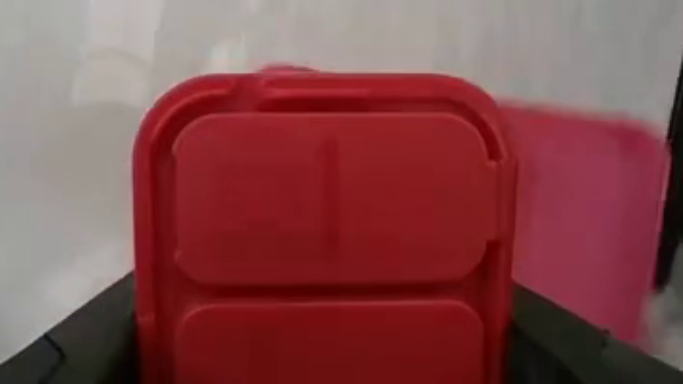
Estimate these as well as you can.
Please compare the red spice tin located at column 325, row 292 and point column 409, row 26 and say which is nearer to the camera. the red spice tin located at column 325, row 292
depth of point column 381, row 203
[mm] 76 mm
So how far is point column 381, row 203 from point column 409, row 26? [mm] 248 mm
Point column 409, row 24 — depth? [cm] 30.8 cm
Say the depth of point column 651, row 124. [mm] 372 mm
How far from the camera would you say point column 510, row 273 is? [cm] 8.2 cm
